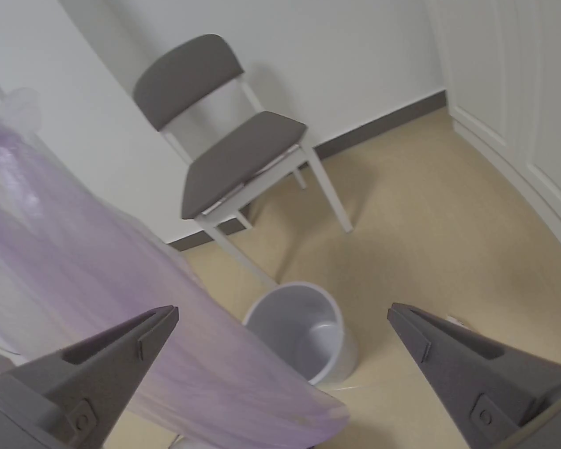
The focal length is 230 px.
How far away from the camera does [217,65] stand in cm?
65.6

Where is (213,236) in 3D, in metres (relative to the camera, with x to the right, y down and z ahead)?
(-0.184, 0.035, 0.621)

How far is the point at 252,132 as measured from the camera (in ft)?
2.189

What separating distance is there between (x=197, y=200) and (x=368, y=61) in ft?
2.914

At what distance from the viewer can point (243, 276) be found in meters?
0.931

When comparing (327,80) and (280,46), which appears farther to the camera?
(327,80)

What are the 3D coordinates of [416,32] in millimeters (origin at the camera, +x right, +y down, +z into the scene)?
(583, -785, 662)

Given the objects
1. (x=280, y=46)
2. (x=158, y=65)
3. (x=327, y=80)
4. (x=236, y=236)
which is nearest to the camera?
(x=158, y=65)

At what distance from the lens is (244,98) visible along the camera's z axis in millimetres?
921

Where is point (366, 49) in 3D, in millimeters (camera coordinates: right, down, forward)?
(362, -716, 747)

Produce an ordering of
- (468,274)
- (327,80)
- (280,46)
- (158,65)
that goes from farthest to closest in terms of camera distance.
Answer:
1. (327,80)
2. (280,46)
3. (158,65)
4. (468,274)

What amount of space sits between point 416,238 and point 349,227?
231mm

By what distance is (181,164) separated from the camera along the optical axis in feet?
2.825

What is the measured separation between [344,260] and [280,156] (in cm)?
40.8

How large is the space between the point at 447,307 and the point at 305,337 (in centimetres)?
39.4

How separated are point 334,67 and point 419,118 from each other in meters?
0.507

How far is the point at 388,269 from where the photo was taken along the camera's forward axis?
0.639 m

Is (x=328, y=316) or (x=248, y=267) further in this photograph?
(x=248, y=267)

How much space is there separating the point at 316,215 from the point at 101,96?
977mm

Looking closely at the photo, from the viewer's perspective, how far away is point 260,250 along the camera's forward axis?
0.976 meters

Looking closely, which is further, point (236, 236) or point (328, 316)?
point (236, 236)

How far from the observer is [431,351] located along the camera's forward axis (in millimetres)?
68

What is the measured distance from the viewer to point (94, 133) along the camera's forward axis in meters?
0.746
